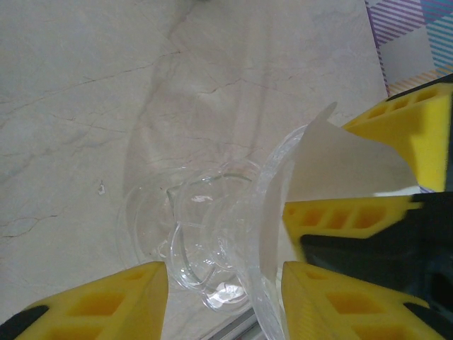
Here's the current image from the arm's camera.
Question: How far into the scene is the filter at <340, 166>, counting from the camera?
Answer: 13.9 centimetres

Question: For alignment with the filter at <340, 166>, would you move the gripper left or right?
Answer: right

